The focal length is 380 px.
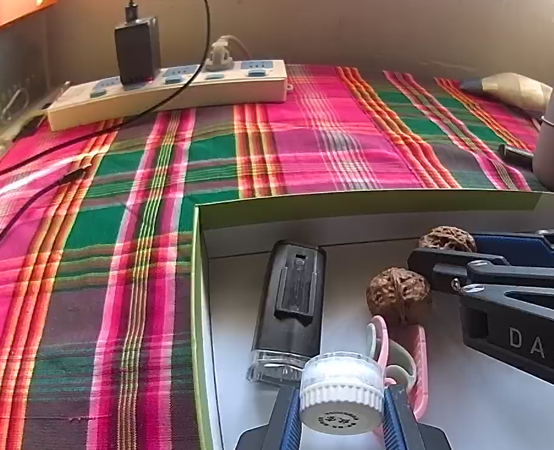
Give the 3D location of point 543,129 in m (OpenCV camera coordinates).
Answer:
(0.213, -0.092, 0.250)

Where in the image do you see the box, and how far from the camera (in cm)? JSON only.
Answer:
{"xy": [378, 209], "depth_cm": 18.7}

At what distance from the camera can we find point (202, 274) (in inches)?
6.37

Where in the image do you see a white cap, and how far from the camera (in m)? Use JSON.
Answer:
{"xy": [340, 394], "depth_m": 0.099}

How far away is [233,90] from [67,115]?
0.577ft

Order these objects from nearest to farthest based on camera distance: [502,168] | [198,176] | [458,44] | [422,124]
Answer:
[198,176] → [502,168] → [422,124] → [458,44]

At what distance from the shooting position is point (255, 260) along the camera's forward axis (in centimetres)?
19.1

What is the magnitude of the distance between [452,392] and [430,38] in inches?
21.01

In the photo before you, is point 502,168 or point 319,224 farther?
point 502,168

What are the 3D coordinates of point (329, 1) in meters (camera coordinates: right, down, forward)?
(0.059, -0.325, 0.470)

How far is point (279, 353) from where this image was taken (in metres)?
0.127

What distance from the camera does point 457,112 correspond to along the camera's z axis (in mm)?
380

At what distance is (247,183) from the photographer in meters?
0.246

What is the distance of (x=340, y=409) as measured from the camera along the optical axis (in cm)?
10.0

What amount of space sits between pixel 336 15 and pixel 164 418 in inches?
20.94

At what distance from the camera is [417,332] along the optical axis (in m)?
0.140

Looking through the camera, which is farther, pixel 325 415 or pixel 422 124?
pixel 422 124

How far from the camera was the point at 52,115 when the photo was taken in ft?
1.109
